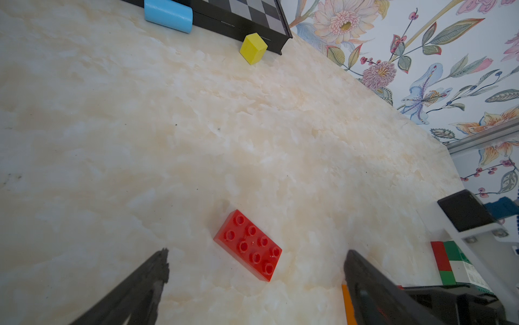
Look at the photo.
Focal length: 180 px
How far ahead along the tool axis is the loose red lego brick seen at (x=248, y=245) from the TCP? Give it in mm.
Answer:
Roughly 59 mm.
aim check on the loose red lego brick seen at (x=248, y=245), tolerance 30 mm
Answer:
No.
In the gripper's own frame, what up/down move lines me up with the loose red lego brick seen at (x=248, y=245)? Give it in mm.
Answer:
61 mm down.
